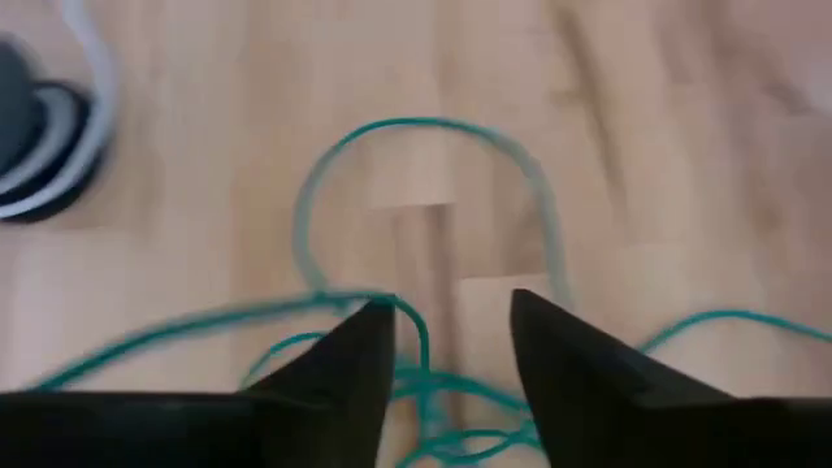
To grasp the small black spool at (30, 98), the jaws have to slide left.
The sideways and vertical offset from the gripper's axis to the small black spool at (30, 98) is 0.150 meters to the left and 0.051 meters up.
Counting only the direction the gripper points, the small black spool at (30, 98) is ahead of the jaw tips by 0.060 meters.
